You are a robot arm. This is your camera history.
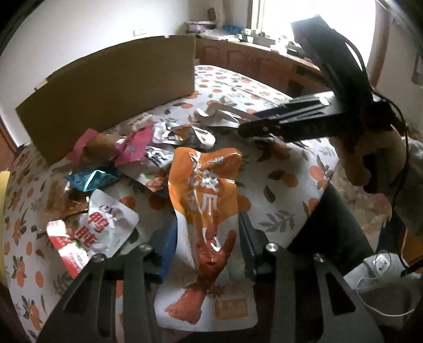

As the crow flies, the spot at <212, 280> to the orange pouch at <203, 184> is 78 mm.
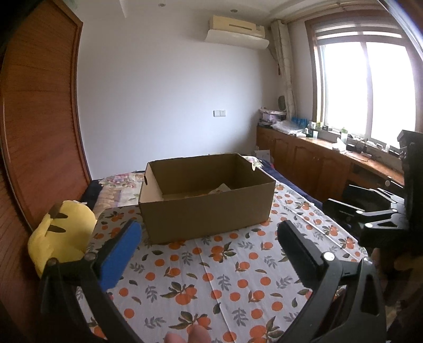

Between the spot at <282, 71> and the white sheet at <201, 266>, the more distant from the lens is the spot at <282, 71>.
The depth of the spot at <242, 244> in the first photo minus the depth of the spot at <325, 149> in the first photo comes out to -122 mm.
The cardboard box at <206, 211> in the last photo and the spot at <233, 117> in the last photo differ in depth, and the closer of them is the cardboard box at <206, 211> in the last photo.
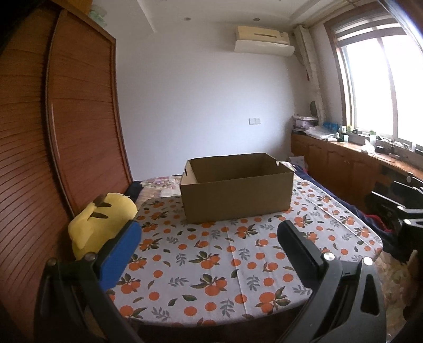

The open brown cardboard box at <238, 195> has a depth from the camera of 413 mm.
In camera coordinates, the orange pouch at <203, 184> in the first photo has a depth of 134 mm.
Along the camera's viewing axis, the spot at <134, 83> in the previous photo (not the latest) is 1622 mm out.
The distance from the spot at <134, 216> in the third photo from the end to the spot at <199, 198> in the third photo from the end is 69 mm.
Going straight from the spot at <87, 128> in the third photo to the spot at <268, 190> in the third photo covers 970 mm.
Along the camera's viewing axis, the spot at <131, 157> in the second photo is 1984 mm out.
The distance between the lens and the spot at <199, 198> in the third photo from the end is 127 mm.
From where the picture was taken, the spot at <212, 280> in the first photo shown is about 105 mm away.
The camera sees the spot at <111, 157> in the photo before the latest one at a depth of 1894 mm.
